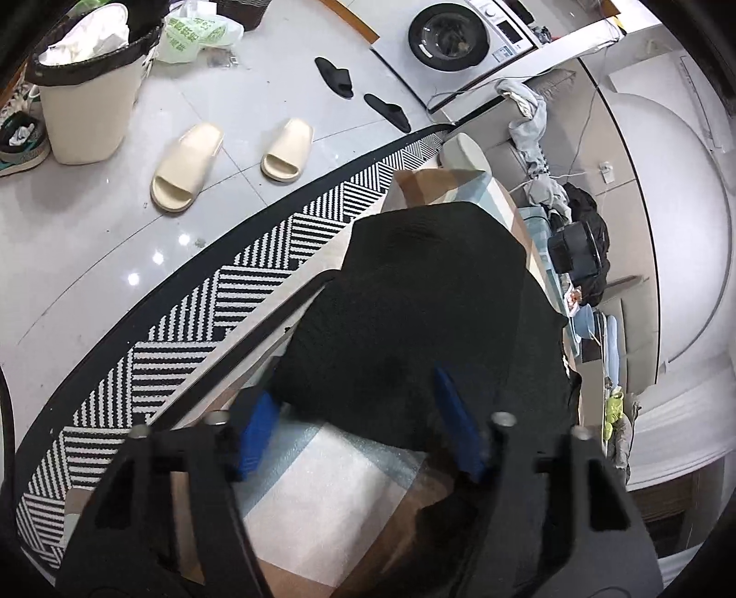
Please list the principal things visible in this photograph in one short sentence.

The photograph shows a black garment, a bed or similar surface with a patterned cover, a patterned rug, pairs of slippers, a lined bin, a washing machine and a gripper.

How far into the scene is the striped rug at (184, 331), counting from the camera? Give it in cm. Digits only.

49.1

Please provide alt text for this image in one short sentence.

A wide-angle view from a gripper above a black garment laid on a patterned cover in a tiled room.

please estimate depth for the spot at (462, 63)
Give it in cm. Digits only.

121.3

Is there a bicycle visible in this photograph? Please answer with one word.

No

